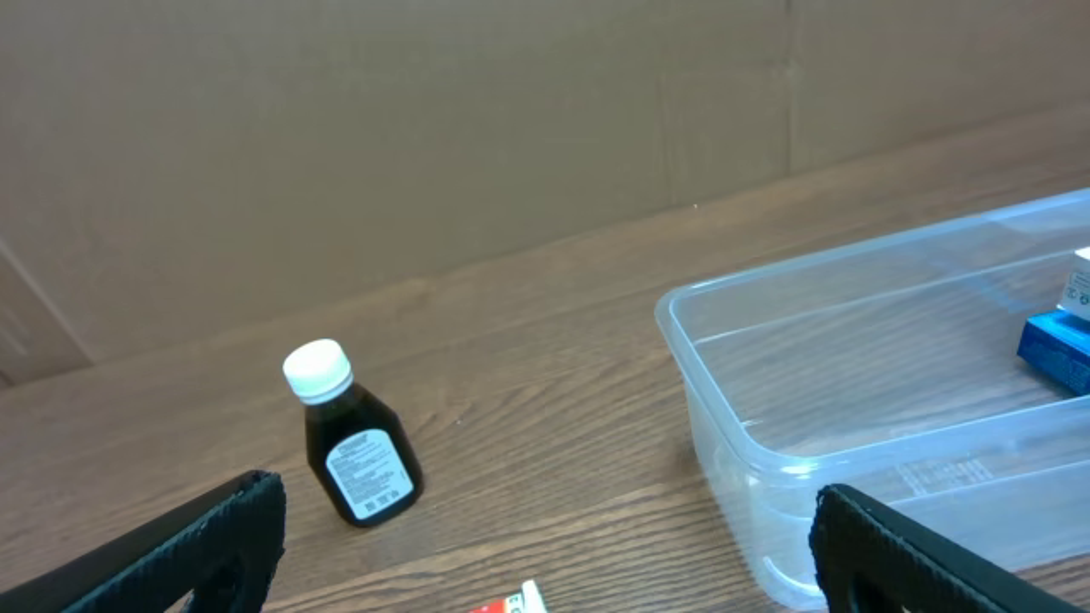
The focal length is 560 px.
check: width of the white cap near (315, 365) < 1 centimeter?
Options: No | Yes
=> No
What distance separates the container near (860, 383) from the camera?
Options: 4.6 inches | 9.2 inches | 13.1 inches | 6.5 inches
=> 13.1 inches
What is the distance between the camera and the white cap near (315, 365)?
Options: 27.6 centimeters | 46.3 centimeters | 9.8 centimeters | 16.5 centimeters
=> 27.6 centimeters
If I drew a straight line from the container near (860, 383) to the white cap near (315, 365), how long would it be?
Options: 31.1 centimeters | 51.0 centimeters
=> 31.1 centimeters
